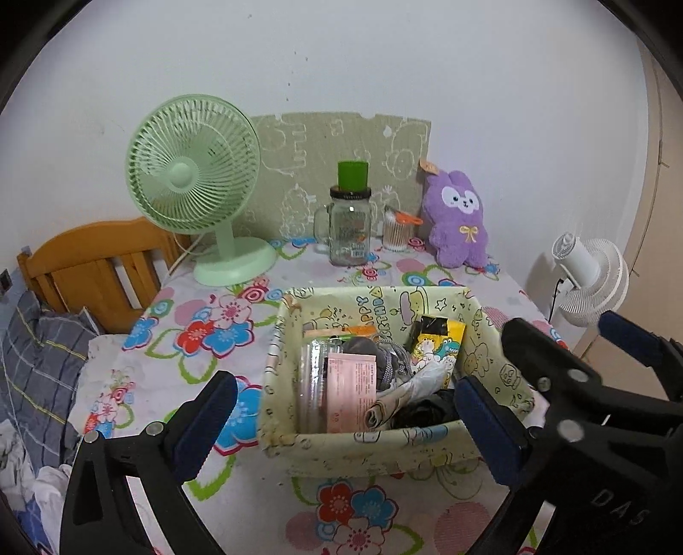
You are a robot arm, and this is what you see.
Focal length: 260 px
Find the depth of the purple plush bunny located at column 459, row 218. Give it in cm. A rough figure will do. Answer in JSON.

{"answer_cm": 46}

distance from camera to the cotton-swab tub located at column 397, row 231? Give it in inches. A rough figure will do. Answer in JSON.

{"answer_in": 20}

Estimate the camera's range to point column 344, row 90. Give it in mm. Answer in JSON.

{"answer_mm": 402}

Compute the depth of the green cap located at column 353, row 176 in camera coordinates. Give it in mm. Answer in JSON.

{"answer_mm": 396}

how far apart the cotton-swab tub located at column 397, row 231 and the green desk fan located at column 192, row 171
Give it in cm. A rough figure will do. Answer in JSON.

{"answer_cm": 39}

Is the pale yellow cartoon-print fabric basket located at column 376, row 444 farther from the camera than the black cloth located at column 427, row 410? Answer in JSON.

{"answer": false}

